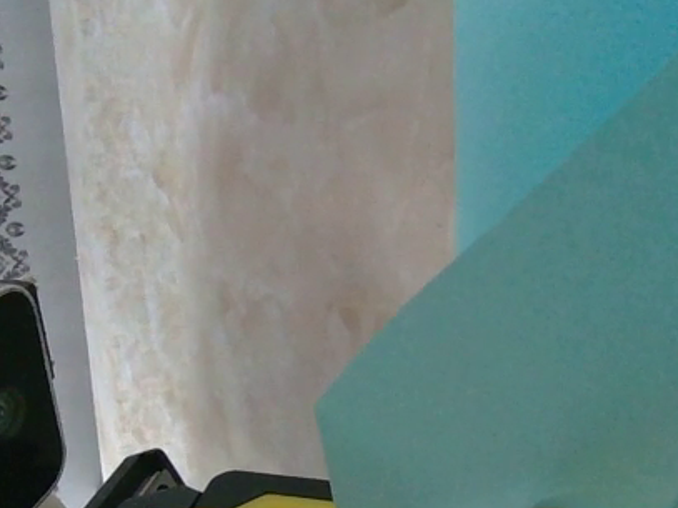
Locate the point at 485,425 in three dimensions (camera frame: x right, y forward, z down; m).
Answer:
(0.019, 0.083, 0.022)

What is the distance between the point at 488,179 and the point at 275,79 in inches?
3.76

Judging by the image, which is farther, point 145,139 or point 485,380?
point 145,139

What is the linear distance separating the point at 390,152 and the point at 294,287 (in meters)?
0.07

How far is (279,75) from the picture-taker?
7.57 inches

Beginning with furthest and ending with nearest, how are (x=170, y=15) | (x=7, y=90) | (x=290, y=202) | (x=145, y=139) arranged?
(x=7, y=90) → (x=145, y=139) → (x=170, y=15) → (x=290, y=202)

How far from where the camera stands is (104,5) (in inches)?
14.75

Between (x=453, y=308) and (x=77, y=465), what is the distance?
0.66 m

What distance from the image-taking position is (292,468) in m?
0.21

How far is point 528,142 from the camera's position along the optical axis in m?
0.11

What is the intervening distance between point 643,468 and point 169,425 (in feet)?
1.02

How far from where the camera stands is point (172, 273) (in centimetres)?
31.4

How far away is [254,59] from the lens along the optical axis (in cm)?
20.6

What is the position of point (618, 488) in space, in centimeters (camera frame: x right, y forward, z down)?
(3.8, 8.4, 3.1)

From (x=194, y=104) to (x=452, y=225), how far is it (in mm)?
160

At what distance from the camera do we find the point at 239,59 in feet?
0.71

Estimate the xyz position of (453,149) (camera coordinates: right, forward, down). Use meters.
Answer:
(0.022, 0.128, -0.020)

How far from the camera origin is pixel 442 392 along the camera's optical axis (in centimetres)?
8.2

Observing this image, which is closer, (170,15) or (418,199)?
(418,199)

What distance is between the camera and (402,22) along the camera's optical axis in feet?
0.46

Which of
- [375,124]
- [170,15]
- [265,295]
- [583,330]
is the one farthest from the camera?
[170,15]

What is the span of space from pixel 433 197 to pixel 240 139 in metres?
0.11

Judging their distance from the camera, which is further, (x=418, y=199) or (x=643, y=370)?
(x=418, y=199)
